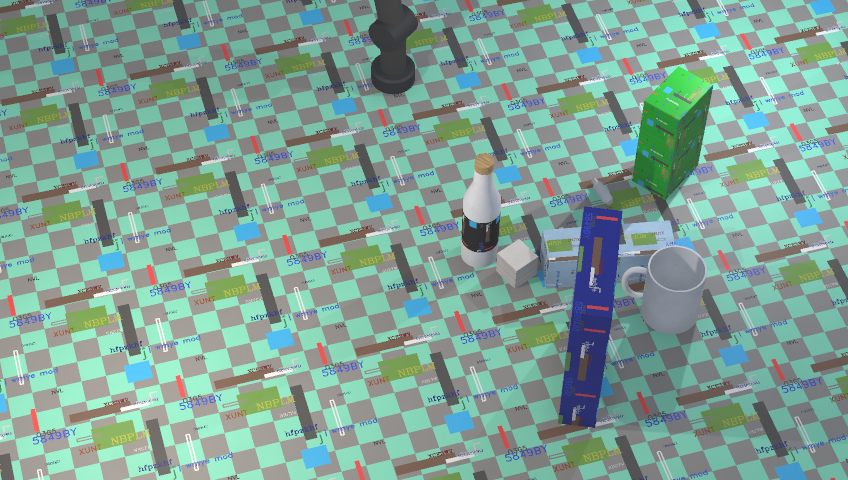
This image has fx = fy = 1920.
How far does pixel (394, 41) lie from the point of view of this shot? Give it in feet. approx. 10.6 feet
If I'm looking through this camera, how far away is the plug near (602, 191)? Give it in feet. approx. 10.5 feet
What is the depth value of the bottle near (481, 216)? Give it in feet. approx. 9.9 feet
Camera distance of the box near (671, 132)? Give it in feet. approx. 10.1 feet
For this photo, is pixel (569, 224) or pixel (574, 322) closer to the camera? pixel (574, 322)
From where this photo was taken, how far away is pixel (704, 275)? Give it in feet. approx. 9.8 feet
